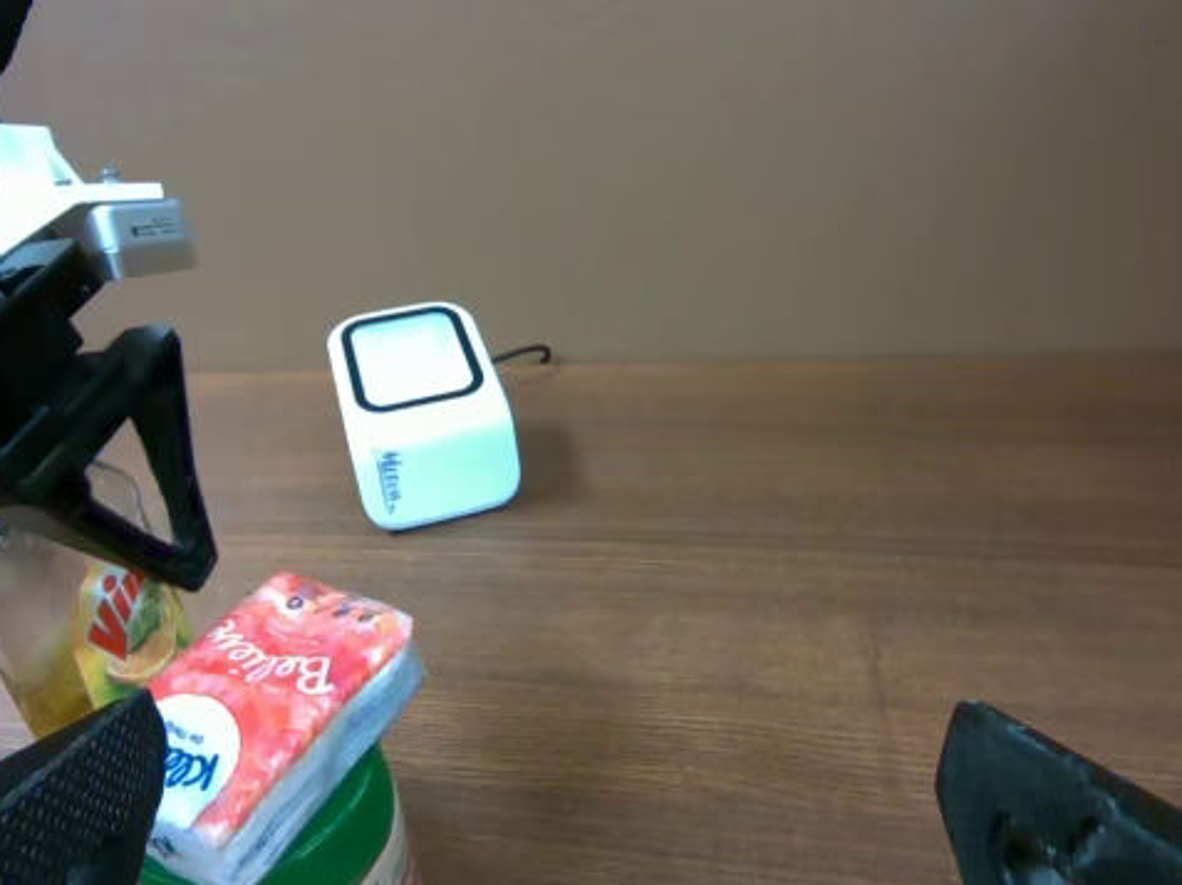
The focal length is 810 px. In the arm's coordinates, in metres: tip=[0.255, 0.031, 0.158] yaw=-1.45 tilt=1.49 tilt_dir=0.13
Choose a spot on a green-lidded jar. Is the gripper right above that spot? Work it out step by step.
Green-lidded jar: pixel (348, 856)
Spot straight below the gripper: below the picture
Gap right in the picture ≈ -0.057 m
Gap up in the picture ≈ 0.053 m
Picture right, in the arm's axes = (cos(yaw), sin(yaw)) = (cos(-1.45), sin(-1.45)) = (0.121, -0.993)
Picture up, in the arm's axes = (-sin(yaw), cos(yaw)) = (0.993, 0.121)
Move = gap right · picture right + gap up · picture up = -0.057 · (0.121, -0.993) + 0.053 · (0.993, 0.121) = (0.046, 0.063) m
Goal = tip + move = (0.255, 0.031) + (0.046, 0.063) = (0.301, 0.094) m
Distance to move = √(0.046² + 0.063²) = 0.078 m
Lined up (within 0.02 m)? 0.078 ≥ 0.02, so no
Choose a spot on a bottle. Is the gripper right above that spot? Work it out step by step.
Bottle: pixel (83, 628)
Spot straight below the gripper: below the picture
Gap right in the picture ≈ -0.151 m
Gap up in the picture ≈ 0.119 m
Picture right, in the arm's axes = (cos(yaw), sin(yaw)) = (cos(-1.45), sin(-1.45)) = (0.121, -0.993)
Picture up, in the arm's axes = (-sin(yaw), cos(yaw)) = (0.993, 0.121)
Move = gap right · picture right + gap up · picture up = -0.151 · (0.121, -0.993) + 0.119 · (0.993, 0.121) = (0.100, 0.164) m
Goal = tip + move = (0.255, 0.031) + (0.100, 0.164) = (0.355, 0.195) m
Distance to move = √(0.100² + 0.164²) = 0.192 m
Lined up (within 0.02 m)? 0.192 ≥ 0.02, so no
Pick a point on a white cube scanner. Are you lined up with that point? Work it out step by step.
White cube scanner: pixel (424, 410)
Spot straight below the gripper: below the picture
Gap right in the picture ≈ -0.080 m
Gap up in the picture ≈ 0.321 m
Picture right, in the arm's axes = (cos(yaw), sin(yaw)) = (cos(-1.45), sin(-1.45)) = (0.121, -0.993)
Picture up, in the arm's axes = (-sin(yaw), cos(yaw)) = (0.993, 0.121)
Move = gap right · picture right + gap up · picture up = -0.080 · (0.121, -0.993) + 0.321 · (0.993, 0.121) = (0.309, 0.118) m
Goal = tip + move = (0.255, 0.031) + (0.309, 0.118) = (0.564, 0.149) m
Distance to move = √(0.309² + 0.118²) = 0.331 m
Lined up (within 0.02 m)? 0.331 ≥ 0.02, so no
